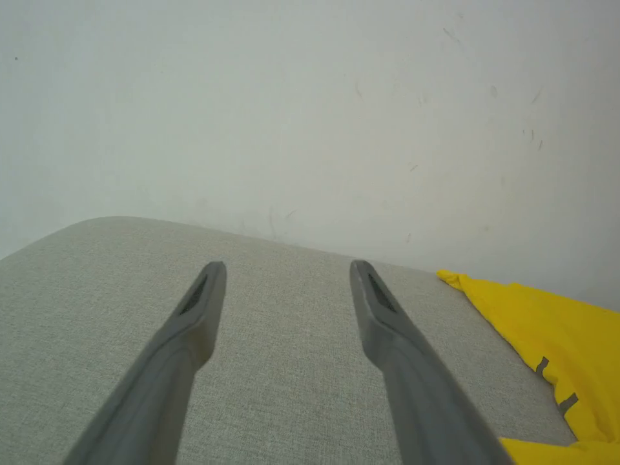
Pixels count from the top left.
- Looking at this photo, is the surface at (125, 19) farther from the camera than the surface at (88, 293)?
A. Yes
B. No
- A
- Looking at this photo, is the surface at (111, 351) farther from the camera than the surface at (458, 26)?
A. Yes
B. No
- B
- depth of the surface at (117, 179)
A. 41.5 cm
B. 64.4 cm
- B
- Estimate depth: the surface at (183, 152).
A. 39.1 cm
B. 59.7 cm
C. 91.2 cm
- B
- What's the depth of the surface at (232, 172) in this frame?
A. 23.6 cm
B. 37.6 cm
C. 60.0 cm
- C
